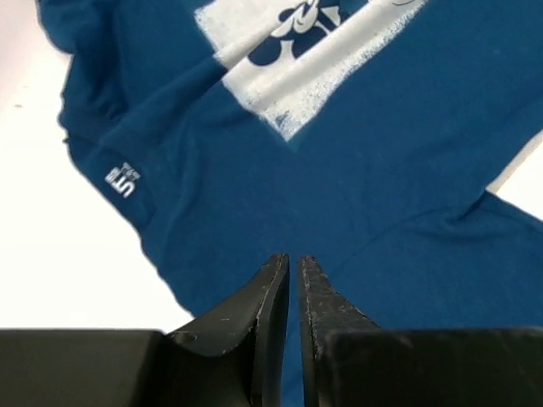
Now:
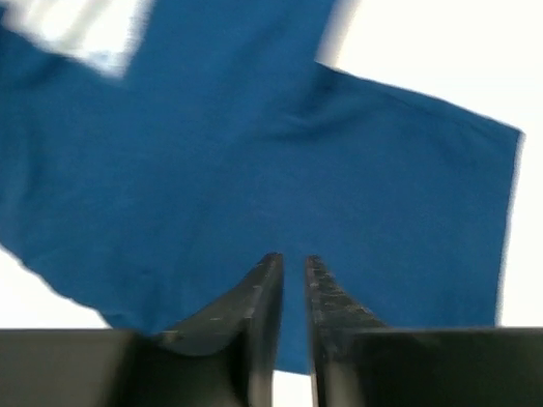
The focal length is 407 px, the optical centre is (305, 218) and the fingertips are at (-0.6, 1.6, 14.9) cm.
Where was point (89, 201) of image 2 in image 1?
[234, 235]
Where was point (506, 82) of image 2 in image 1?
out of view
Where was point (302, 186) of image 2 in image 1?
[430, 279]
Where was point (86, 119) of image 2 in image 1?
[252, 167]
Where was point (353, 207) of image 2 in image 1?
[471, 310]
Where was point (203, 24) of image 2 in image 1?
[382, 122]
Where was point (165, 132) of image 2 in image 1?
[320, 197]
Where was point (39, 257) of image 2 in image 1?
[176, 272]
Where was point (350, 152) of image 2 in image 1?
[483, 263]
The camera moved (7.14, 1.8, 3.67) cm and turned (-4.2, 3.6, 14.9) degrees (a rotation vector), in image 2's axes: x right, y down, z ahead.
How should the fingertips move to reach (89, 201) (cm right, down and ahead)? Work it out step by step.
Match in image 1: (234, 235)
Lens distortion: small
With the camera's turn undone = (234, 235) rotated by (4.2, -3.6, -14.9) degrees = (211, 227)
Disparity in x = 211 − 89 = 122 px
Pixels from centre = 211 − 305 = -94 px
Depth = (focal length × move right − pixels from centre × move ahead) ÷ disparity = (407 × 7.14 − (-94) × 3.67) ÷ 122 = (2905.98 − (-344.98)) ÷ 122 = 3250.96 ÷ 122 = 26.6 cm
Right of the camera = (x − centre x) × depth ÷ focal length = (89 − 305) × 26.6 ÷ 407 = -14.1 cm
Down from the camera = (y − centre y) × depth ÷ focal length = (201 − 218) × 26.6 ÷ 407 = -1.1 cm
Offset = (right, down, depth) − fingertips = (-14.1, -1.1, 26.6) − (-0.6, 1.6, 14.9) = (-13.5, -2.7, 11.7) cm
Would closing now pinch that exact spot? no
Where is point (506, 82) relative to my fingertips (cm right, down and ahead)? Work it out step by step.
Match in image 1: out of view, so can't triangulate
Depth by eye ≈ 19.7 cm
Right of the camera = (x − centre x) × depth ÷ focal length = (506 − 305) × 19.7 ÷ 407 = 9.7 cm
Down from the camera = (y − centre y) × depth ÷ focal length = (82 − 218) × 19.7 ÷ 407 = -6.6 cm
Offset = (right, down, depth) − fingertips = (9.7, -6.6, 19.7) − (-0.6, 1.6, 14.9) = (10.3, -8.2, 4.8) cm
Would closing now pinch that exact spot? no
